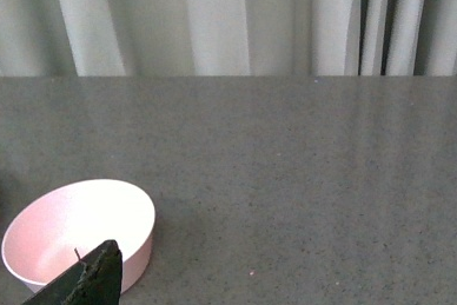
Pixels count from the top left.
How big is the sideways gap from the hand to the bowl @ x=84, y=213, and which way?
185 mm left

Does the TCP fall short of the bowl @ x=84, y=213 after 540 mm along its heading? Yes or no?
no

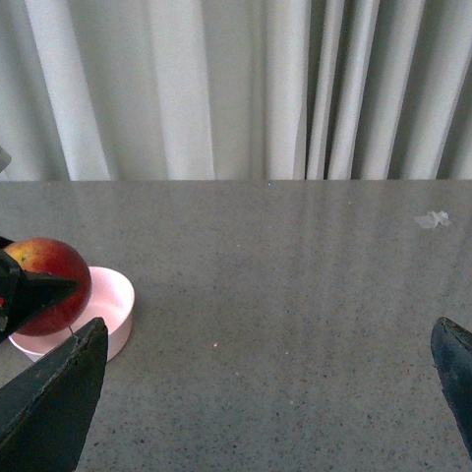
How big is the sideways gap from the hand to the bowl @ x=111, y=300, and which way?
146 mm left

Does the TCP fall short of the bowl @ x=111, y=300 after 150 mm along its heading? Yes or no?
yes

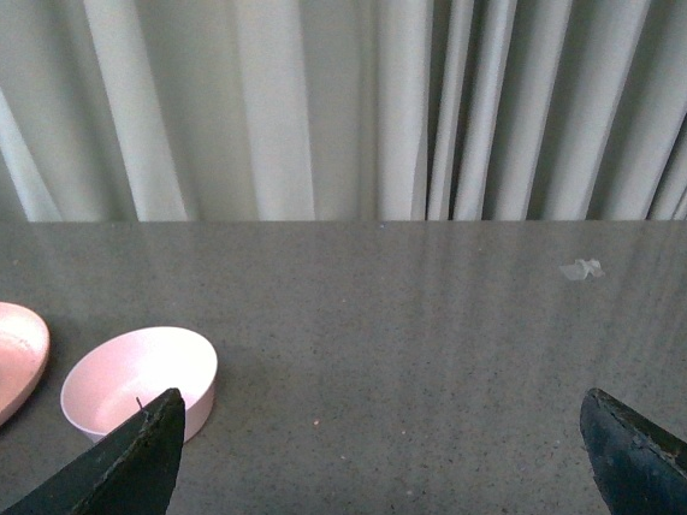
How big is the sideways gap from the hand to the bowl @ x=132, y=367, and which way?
194 mm left

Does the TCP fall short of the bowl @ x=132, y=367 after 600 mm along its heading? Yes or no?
no

